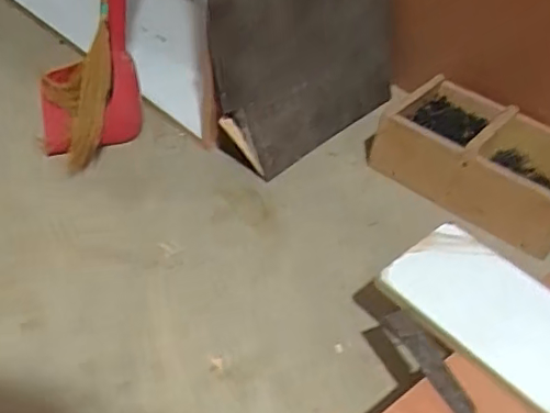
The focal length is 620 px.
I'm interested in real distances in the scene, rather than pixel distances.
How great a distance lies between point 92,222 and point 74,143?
17.5 centimetres

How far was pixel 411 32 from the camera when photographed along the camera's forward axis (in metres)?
1.284

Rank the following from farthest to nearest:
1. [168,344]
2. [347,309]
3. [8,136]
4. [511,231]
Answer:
[8,136] > [511,231] > [347,309] > [168,344]

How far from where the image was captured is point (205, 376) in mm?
790

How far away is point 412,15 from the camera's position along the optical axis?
126.4 cm

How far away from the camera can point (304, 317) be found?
2.891 feet

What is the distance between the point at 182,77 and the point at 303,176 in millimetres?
468

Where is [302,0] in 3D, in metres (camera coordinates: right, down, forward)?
(0.046, -0.350, 1.059)

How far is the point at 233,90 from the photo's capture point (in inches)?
40.58

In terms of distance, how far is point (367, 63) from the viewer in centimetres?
123.0

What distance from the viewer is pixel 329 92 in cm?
115.8

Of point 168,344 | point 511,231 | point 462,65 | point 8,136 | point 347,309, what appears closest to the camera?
point 168,344

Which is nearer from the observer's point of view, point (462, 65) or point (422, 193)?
point (422, 193)

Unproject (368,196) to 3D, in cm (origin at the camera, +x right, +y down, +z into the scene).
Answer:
(16.4, -1.8, 109.7)

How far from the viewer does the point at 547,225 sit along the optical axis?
102.3cm

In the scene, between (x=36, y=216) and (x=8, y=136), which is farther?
(x=8, y=136)

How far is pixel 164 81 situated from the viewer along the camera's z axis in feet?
4.715

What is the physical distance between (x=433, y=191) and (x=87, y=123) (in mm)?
609

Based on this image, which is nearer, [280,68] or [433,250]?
[433,250]

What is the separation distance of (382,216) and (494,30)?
0.550 m

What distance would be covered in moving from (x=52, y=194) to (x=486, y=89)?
96.3cm

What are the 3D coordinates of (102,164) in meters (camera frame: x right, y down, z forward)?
(-0.301, -0.074, 1.071)

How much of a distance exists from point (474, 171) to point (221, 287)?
46.8cm
